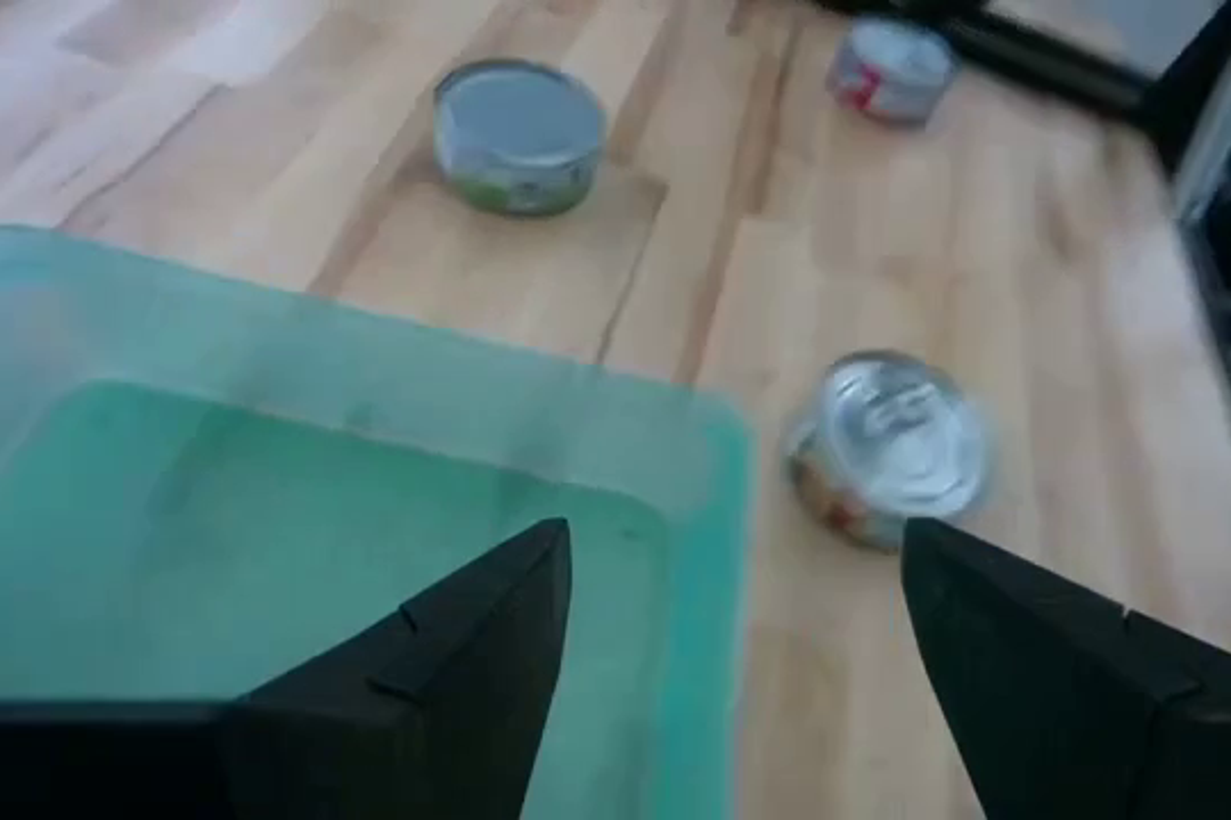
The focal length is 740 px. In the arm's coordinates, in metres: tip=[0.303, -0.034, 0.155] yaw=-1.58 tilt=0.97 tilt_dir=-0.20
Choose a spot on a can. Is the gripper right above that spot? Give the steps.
Can: pixel (520, 115)
Spot straight below the gripper: (577, 751)
Error right in the picture ≈ -0.055 m
Error up in the picture ≈ 0.287 m
Picture right, in the arm's axes = (cos(yaw), sin(yaw)) = (cos(-1.58), sin(-1.58)) = (-0.009, -1.000)
Picture up, in the arm's axes = (-sin(yaw), cos(yaw)) = (1.000, -0.009)
Move = error right * picture right + error up * picture up = -0.055 * (-0.009, -1.000) + 0.287 * (1.000, -0.009) = (0.287, 0.052) m
New position = tip + move = (0.303, -0.034) + (0.287, 0.052) = (0.590, 0.018) m
Distance to move = sqrt(0.287^2 + 0.052^2) = 0.292 m
Lined up (within 0.02 m)? 0.292 >= 0.02, so no
